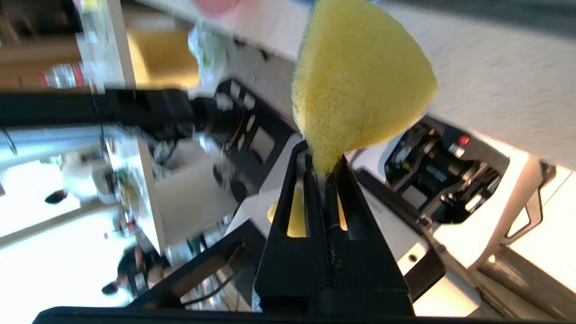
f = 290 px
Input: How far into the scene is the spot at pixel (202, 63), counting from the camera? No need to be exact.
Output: 2.07 metres
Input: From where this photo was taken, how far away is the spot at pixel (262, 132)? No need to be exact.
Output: 0.58 metres
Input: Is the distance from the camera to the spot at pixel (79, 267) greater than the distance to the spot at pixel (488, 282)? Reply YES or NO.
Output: YES
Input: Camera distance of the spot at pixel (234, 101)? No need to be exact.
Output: 0.59 metres
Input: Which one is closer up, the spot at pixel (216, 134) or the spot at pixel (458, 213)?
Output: The spot at pixel (216, 134)
